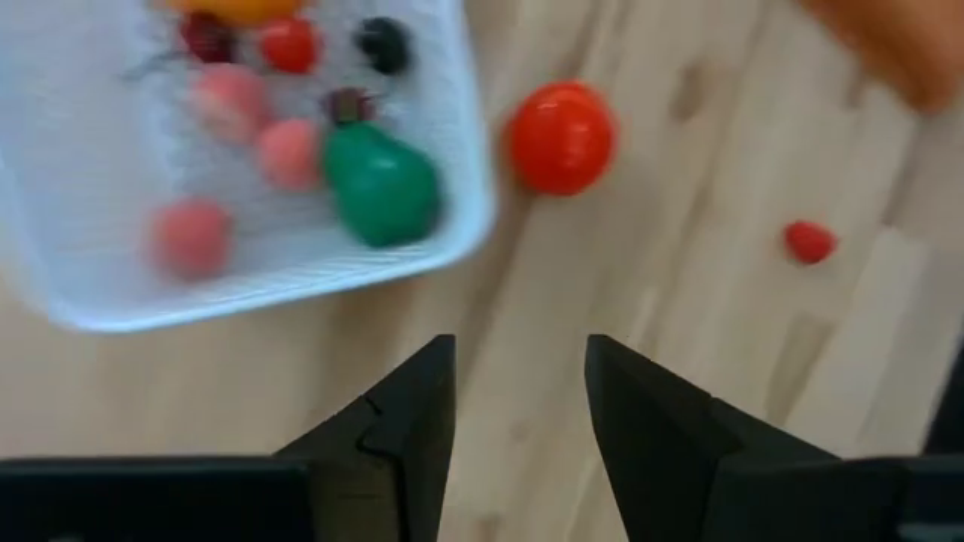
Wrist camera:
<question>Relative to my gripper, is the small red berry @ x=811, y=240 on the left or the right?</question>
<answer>Right</answer>
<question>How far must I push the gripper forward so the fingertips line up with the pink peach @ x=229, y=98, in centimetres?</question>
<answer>13.4 centimetres</answer>
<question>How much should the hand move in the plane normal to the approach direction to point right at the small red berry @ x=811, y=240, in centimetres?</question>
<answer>Right 18.3 centimetres / down 2.3 centimetres</answer>
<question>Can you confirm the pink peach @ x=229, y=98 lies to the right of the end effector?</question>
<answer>No</answer>
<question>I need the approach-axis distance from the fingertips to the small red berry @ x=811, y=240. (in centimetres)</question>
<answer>18.2 centimetres</answer>
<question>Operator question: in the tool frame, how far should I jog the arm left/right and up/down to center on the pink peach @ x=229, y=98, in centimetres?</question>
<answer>Left 12.5 centimetres / up 5.6 centimetres</answer>
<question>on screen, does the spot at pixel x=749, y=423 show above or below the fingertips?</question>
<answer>Below</answer>
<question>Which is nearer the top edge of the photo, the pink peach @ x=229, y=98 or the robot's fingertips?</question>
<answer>The pink peach @ x=229, y=98</answer>
